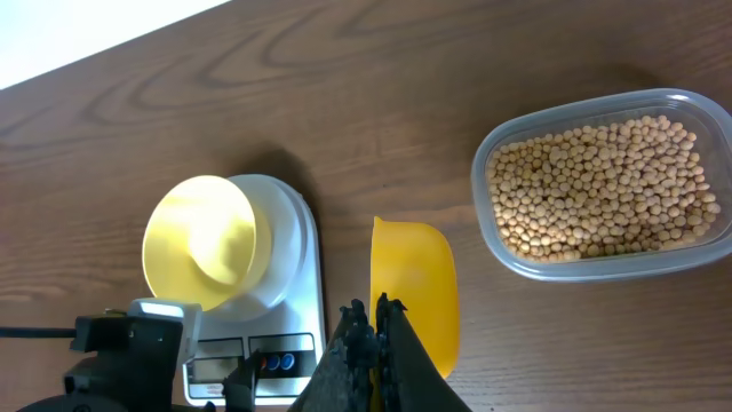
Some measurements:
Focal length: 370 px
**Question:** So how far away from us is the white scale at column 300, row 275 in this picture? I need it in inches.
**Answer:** 13.6 inches

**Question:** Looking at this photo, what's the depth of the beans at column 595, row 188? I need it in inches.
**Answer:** 10.2 inches

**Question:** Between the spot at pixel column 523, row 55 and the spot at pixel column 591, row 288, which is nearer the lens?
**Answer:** The spot at pixel column 591, row 288

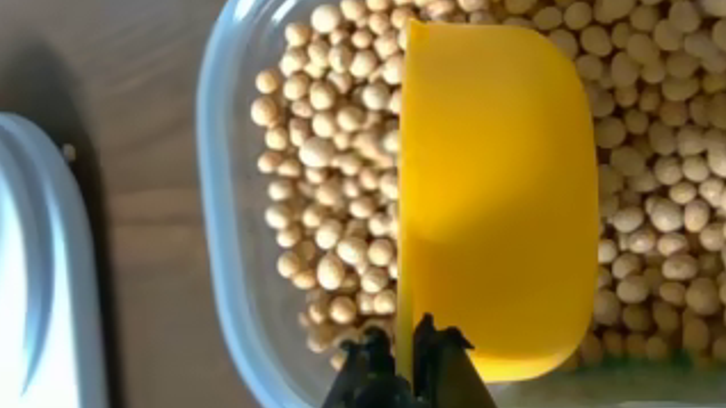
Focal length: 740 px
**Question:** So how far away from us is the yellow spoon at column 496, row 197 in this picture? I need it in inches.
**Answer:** 4.4 inches

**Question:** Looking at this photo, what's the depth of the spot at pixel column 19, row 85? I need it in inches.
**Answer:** 14.9 inches

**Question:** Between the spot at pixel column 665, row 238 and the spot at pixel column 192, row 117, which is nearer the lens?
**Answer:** The spot at pixel column 665, row 238

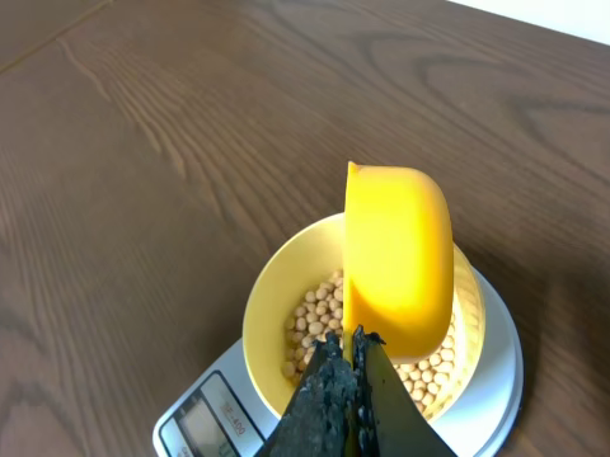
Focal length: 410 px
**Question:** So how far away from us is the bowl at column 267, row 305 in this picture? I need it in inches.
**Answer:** 9.0 inches

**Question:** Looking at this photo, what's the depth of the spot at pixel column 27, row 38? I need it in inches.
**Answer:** 27.8 inches

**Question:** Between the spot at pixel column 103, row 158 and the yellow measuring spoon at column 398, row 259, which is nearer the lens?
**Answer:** The yellow measuring spoon at column 398, row 259

